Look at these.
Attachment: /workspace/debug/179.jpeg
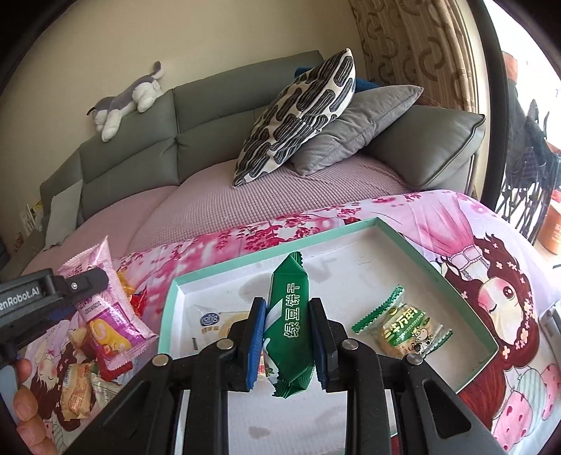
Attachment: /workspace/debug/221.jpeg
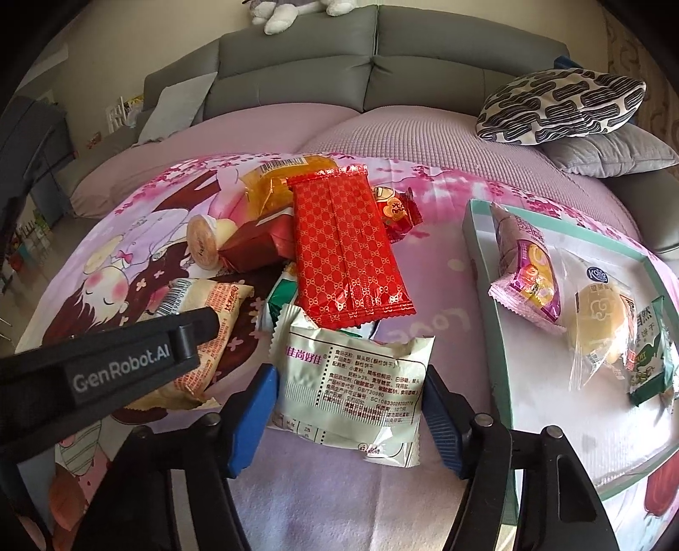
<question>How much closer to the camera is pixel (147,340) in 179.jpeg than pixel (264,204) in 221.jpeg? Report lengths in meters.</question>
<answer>0.079 metres</answer>
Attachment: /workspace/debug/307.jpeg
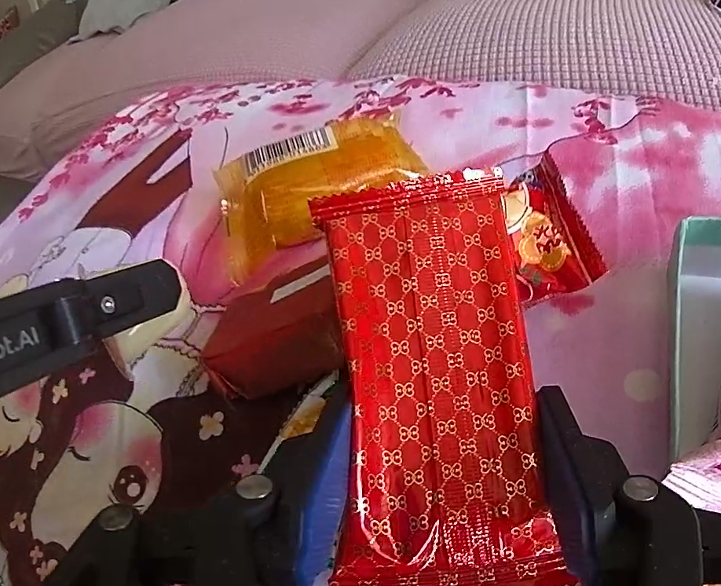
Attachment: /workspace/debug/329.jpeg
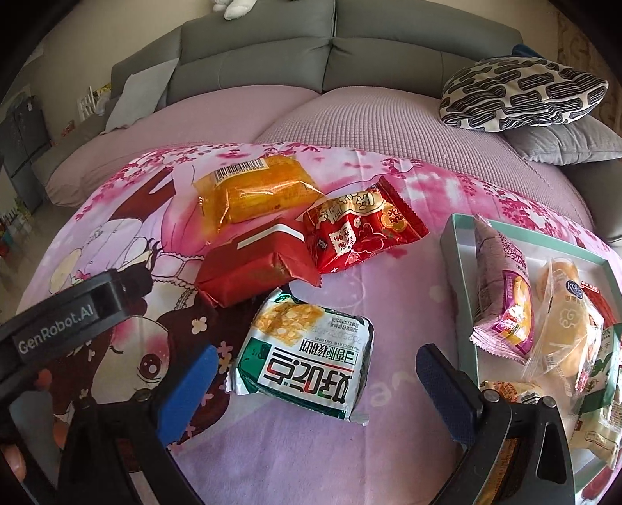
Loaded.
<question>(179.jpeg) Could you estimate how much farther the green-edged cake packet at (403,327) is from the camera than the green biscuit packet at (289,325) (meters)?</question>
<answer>0.052 metres</answer>
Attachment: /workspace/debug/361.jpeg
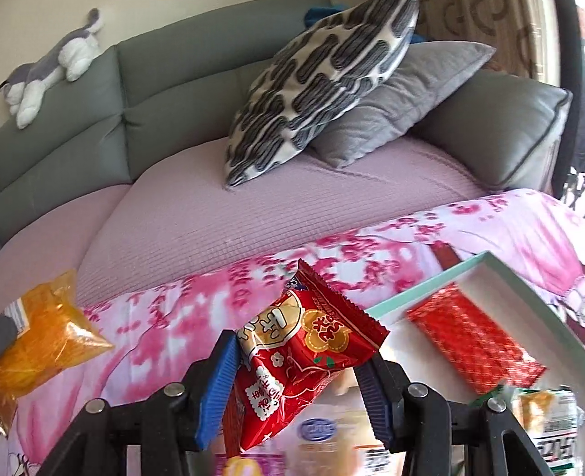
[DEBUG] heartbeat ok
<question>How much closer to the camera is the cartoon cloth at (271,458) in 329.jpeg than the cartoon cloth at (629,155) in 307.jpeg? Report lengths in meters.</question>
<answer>0.124 metres</answer>
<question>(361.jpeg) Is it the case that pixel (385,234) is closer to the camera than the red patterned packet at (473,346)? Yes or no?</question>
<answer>no</answer>
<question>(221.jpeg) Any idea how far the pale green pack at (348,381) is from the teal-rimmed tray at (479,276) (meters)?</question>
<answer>0.113 metres</answer>
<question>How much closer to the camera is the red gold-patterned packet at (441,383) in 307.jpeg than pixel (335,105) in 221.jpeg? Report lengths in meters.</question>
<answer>0.628 metres</answer>
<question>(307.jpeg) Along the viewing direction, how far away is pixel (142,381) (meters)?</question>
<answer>0.214 metres</answer>
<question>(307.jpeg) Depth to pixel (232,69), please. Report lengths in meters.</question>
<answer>0.486 metres</answer>
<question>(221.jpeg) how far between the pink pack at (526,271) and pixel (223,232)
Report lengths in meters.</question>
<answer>0.215 metres</answer>
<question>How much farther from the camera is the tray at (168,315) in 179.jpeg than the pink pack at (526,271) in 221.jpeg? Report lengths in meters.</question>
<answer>0.092 metres</answer>
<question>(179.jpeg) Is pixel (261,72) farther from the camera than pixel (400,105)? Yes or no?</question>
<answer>yes</answer>
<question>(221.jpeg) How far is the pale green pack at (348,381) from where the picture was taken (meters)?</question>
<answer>0.106 metres</answer>
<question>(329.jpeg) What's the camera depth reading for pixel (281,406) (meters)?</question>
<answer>0.110 metres</answer>
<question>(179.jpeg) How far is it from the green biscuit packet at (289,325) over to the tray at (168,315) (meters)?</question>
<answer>0.181 metres</answer>
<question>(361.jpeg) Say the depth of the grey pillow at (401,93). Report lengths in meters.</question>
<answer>0.393 metres</answer>
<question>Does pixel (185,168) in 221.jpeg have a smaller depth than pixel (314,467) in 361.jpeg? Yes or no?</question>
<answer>no</answer>
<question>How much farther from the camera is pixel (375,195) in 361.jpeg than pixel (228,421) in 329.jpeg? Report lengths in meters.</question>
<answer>0.263 metres</answer>
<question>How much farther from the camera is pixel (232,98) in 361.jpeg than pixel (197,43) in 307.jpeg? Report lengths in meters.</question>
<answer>0.141 metres</answer>
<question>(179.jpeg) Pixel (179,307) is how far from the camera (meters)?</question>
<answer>0.245 metres</answer>
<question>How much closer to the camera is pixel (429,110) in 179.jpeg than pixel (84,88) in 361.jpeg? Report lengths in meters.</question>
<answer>0.291 metres</answer>
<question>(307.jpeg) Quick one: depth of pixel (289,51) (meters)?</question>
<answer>0.482 metres</answer>
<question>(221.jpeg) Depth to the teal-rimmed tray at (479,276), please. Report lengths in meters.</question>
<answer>0.156 metres</answer>
